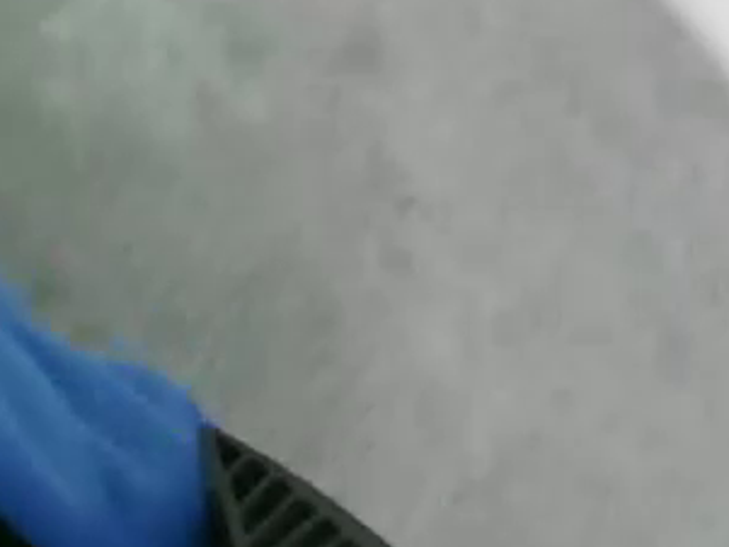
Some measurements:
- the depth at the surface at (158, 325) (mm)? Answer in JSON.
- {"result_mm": 305}
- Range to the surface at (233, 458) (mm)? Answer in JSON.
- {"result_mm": 126}
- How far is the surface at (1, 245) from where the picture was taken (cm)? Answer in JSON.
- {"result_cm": 27.5}
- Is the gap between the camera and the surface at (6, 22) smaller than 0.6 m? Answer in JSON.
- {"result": true}
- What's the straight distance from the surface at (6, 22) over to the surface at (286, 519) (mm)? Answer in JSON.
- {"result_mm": 211}
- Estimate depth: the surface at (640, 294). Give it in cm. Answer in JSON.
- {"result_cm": 45.7}
